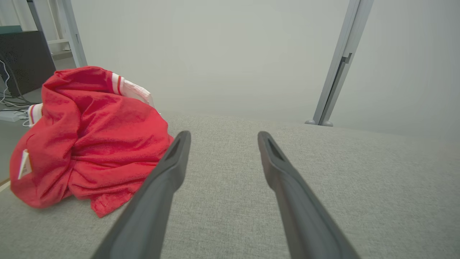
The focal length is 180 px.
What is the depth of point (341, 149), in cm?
32.6
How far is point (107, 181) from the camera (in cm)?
20.6
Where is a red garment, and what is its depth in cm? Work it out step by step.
Position in the image: (98, 141)
Edges: (42, 207), (120, 95)
Size in the image = √((120 − 42)² + (207 − 95)²) = 136 px
True size ≈ 15.9 cm
Distance = focal length × true size ÷ size in the image = 180 × 15.9 ÷ 136 = 21.0 cm
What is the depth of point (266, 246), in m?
0.179
